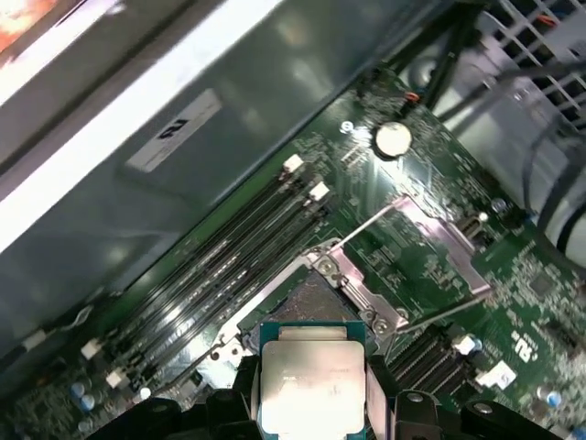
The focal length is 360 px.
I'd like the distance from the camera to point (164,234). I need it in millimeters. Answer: 184 mm.
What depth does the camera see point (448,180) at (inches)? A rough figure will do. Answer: 8 in.
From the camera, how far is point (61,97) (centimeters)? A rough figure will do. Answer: 6 cm.
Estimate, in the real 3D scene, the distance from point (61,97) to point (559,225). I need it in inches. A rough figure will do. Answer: 10 in.
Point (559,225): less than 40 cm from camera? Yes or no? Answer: Yes.
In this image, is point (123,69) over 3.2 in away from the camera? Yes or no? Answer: No.
